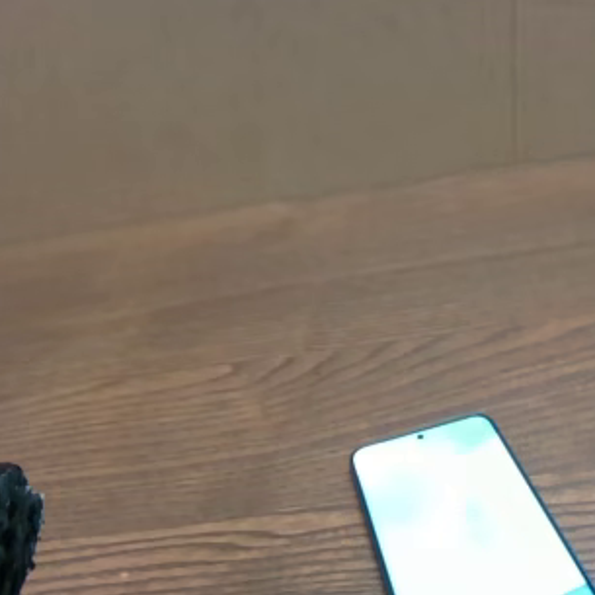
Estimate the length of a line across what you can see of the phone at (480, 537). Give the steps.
Physical size ≈ 7.4 cm
Edges: (382, 566), (551, 517)
Size in the image = √((551 - 382)² + (566 - 517)²) = 176 px
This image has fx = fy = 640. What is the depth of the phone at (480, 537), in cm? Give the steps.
Distance from the camera = focal length · physical size / size in the image = 640 · 7.4 / 176 = 26.9 cm
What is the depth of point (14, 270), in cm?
58.4
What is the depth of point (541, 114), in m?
0.594
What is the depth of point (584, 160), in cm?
60.2
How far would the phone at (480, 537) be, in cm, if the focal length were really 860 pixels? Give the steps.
Distance from the camera = focal length · physical size / size in the image = 860 · 7.4 / 176 = 36.2 cm
